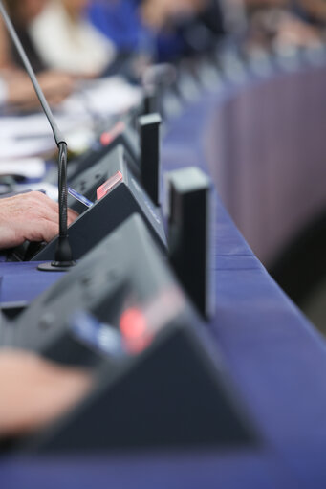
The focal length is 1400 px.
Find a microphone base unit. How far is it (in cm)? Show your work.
Location: (131, 355)
Edge pixels: (76, 267), (188, 445)
Size in the image = √((188 − 76)² + (445 − 267)²) = 210 px
Actual size ≈ 19.0 cm
Distance from the camera = focal length × actual size ÷ size in the image = 1400 × 19.0 ÷ 210 = 126.7 cm
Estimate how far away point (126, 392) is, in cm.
125.0
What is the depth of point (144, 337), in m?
1.255
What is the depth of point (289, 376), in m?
1.348
